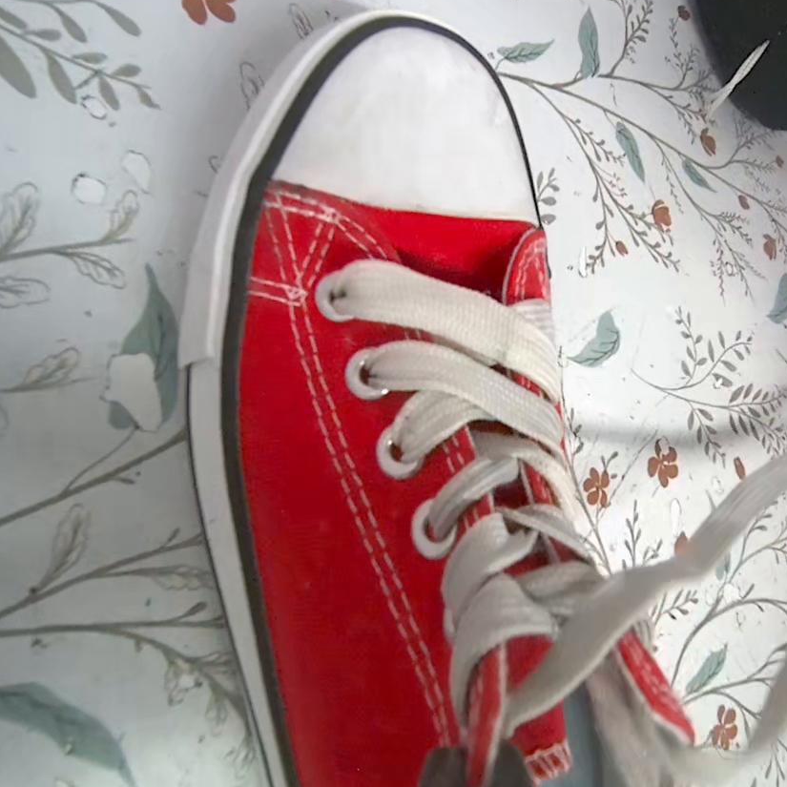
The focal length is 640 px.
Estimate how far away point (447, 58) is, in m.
0.168
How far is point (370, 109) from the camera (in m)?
0.150
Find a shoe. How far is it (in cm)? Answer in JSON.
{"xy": [371, 352], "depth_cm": 12.9}
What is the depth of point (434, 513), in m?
0.118
